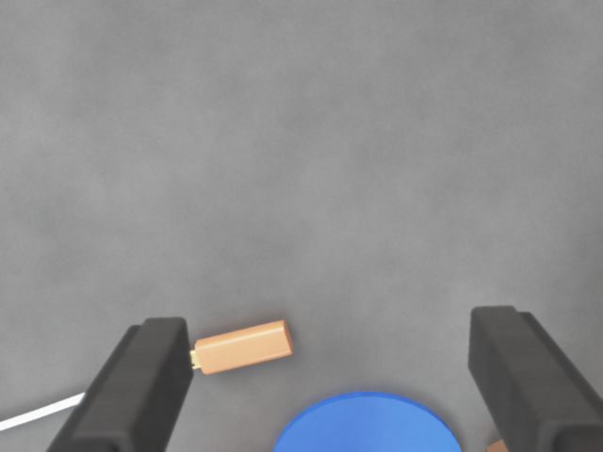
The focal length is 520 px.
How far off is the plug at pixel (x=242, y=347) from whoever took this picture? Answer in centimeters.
20.6

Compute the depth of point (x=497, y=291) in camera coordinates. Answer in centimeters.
20.5

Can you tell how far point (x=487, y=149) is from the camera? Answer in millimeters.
188

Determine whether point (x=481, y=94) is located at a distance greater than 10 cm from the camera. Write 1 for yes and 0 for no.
1

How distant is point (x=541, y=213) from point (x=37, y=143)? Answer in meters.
0.190

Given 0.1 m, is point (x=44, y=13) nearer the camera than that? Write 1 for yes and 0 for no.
0

